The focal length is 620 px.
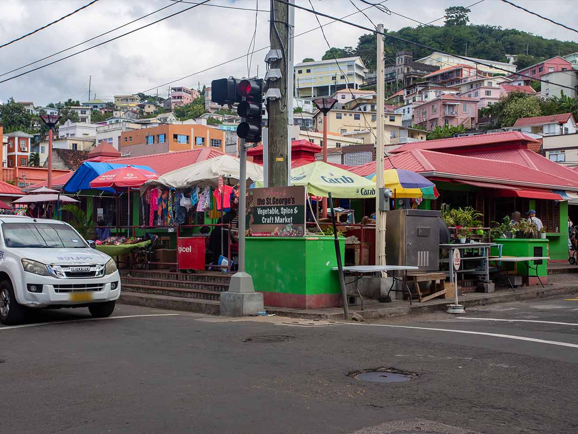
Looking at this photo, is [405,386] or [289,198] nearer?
[405,386]

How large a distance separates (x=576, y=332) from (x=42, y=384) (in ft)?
25.4

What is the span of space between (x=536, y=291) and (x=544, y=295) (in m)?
0.37

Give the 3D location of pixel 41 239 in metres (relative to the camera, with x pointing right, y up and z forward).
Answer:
(-4.67, -0.42, 11.53)

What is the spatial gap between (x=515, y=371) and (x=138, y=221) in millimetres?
17966

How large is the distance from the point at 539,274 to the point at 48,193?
1738 centimetres

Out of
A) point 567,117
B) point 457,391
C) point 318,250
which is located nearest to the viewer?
point 457,391

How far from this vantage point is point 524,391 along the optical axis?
5893mm

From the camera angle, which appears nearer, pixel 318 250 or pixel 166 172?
pixel 318 250

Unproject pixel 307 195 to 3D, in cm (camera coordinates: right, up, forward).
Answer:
(37, 44, 1274)

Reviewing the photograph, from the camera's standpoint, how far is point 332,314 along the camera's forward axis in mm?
10927

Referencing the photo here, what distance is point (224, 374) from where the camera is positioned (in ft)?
21.5

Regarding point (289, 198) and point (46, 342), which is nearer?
point (46, 342)

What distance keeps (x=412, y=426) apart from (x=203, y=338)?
4.59 meters

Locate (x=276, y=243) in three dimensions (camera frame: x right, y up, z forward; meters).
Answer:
(-0.25, -0.52, 12.13)

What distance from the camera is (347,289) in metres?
13.1

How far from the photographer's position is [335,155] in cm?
4111

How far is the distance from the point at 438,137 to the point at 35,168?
47.6 meters

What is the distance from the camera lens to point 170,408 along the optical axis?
5.29 meters

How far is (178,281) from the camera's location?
49.8 feet

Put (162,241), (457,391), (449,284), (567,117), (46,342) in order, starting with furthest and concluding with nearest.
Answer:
(567,117) > (162,241) > (449,284) > (46,342) > (457,391)

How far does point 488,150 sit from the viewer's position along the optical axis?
1206 inches

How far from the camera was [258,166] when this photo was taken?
19.5 meters
